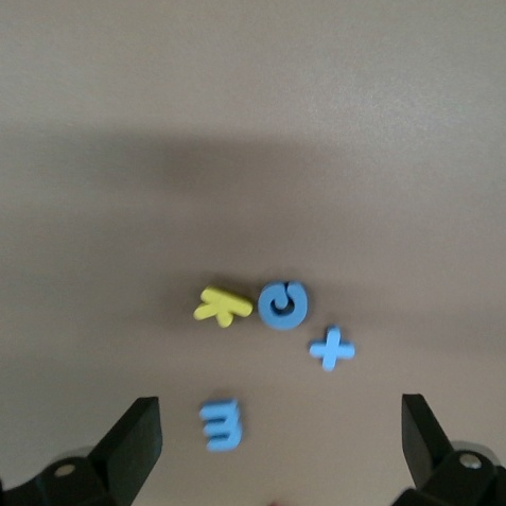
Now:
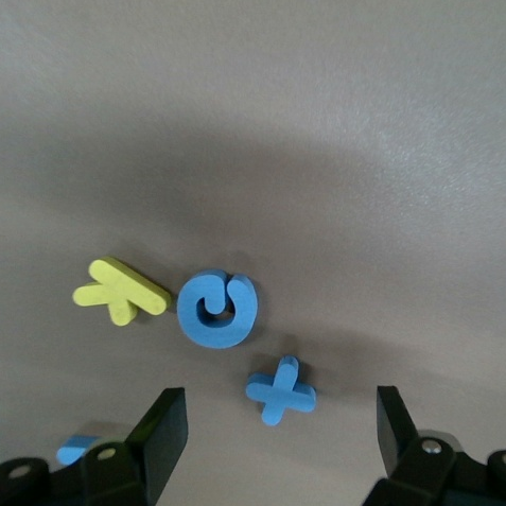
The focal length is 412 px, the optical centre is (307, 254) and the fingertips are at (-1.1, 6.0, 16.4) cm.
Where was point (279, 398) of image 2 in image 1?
[331, 353]
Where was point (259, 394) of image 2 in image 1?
[318, 352]
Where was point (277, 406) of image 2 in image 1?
[331, 358]
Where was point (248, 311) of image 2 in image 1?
[302, 303]
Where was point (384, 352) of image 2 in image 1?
[393, 310]
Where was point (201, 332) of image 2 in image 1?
[275, 321]
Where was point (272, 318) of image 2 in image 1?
[317, 303]
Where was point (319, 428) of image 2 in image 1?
[361, 366]
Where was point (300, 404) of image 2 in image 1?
[345, 354]
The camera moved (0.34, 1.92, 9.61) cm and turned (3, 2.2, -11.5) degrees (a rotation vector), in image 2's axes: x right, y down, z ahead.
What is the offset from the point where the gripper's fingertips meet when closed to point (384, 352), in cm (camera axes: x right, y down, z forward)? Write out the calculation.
In image 1: (393, 310)
Lens distortion: small
Without the rotation = (393, 310) rotated by (-3, -2.2, 11.5) degrees = (362, 346)
Shift in x = 362 − 384 = -22 px
Pixels from centre = 362 − 307 = 55 px
Depth = (focal length × move right − pixels from centre × move ahead) ÷ shift = (412 × 0.34 − 55 × 9.61) ÷ (-22) = (140.08 − 528.55) ÷ (-22) = -388.47 ÷ (-22) = 17.7 cm
Right of the camera = (x − centre x) × depth ÷ focal length = (384 − 307) × 17.7 ÷ 412 = 3.3 cm
Down from the camera = (y − centre y) × depth ÷ focal length = (352 − 254) × 17.7 ÷ 412 = 4.2 cm
From the fingertips = (right, down, depth) − fingertips = (3.3, 4.2, 17.7) − (-1.1, 6.0, 16.4) = (4.4, -1.8, 1.3) cm
Would closing now pinch that exact spot? maybe
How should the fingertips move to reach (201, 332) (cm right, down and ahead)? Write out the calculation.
In image 1: (275, 321)
Lens distortion: small
Without the rotation = (275, 321) rotated by (-3, -2.2, 11.5) degrees = (244, 334)
Shift in x = 244 − 201 = 43 px
Pixels from centre = 244 − 307 = -63 px
Depth = (focal length × move right − pixels from centre × move ahead) ÷ shift = (412 × 0.34 − (-63) × 9.61) ÷ 43 = (140.08 − (-605.43)) ÷ 43 = 745.51 ÷ 43 = 17.3 cm
Right of the camera = (x − centre x) × depth ÷ focal length = (201 − 307) × 17.3 ÷ 412 = -4.5 cm
Down from the camera = (y − centre y) × depth ÷ focal length = (332 − 254) × 17.3 ÷ 412 = 3.3 cm
From the fingertips = (right, down, depth) − fingertips = (-4.5, 3.3, 17.3) − (-1.1, 6.0, 16.4) = (-3.4, -2.7, 0.9) cm
Would closing now pinch that exact spot? no
